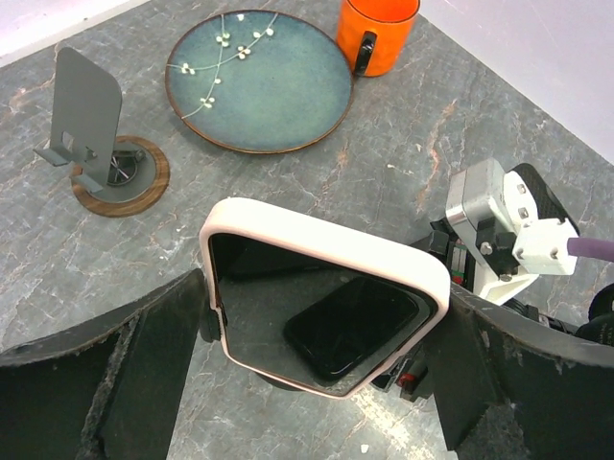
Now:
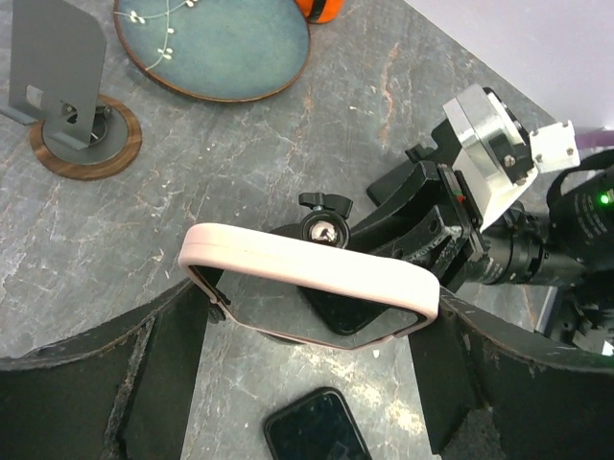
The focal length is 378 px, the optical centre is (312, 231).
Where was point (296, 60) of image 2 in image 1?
[334, 114]
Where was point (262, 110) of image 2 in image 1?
[291, 162]
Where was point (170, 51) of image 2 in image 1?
[212, 100]
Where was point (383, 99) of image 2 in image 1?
[427, 158]
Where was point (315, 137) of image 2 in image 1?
[342, 194]
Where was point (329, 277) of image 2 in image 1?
moved
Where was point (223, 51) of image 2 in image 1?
[263, 102]
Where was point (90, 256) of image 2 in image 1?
[95, 290]
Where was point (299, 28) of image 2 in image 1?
[344, 81]
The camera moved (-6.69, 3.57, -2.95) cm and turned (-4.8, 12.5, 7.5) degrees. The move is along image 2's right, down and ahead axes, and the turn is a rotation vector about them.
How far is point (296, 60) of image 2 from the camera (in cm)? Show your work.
Match in image 1: (334, 114)
Lens distortion: small
With the camera's turn undone = (334, 114) rotated by (4.8, -12.5, -7.5) degrees = (232, 80)
Shift in x = 232 - 296 = -64 px
Pixels from centre = 232 - 312 = -80 px
Depth = (focal length · move right - pixels from centre · move ahead) / shift = (378 · (-6.69) - (-80) · (-2.95)) / (-64) = (-2528.82 - 236) / (-64) = -2764.82 / (-64) = 43.2 cm
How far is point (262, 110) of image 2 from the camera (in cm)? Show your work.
Match in image 1: (291, 162)
Lens distortion: small
With the camera's turn undone = (291, 162) rotated by (4.8, -12.5, -7.5) degrees = (193, 134)
Shift in x = 193 - 262 = -69 px
Pixels from centre = 193 - 312 = -119 px
Depth = (focal length · move right - pixels from centre · move ahead) / shift = (378 · (-6.69) - (-119) · (-2.95)) / (-69) = (-2528.82 - 351.05) / (-69) = -2879.87 / (-69) = 41.7 cm
